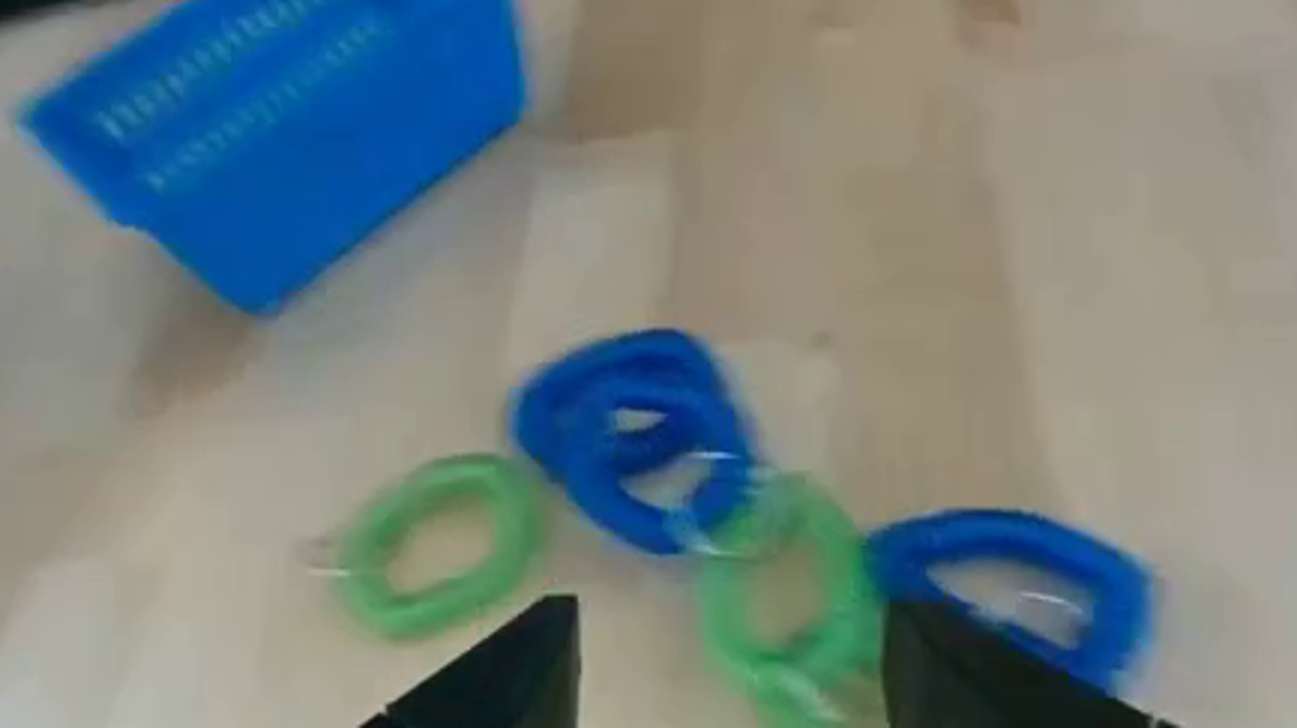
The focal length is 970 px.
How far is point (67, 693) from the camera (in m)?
0.259
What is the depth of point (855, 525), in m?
0.223
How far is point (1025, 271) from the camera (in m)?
0.256
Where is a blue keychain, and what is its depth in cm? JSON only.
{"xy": [957, 534], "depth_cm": 20.9}
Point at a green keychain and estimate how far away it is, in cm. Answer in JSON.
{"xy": [417, 615], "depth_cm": 23.7}
